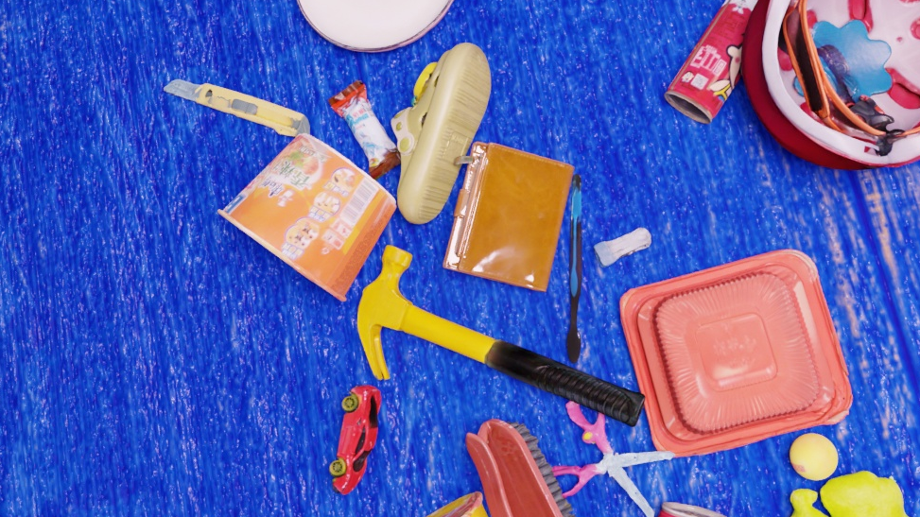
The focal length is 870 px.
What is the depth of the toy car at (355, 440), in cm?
85.0
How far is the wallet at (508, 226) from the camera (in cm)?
85.1
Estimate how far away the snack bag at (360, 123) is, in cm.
91.8
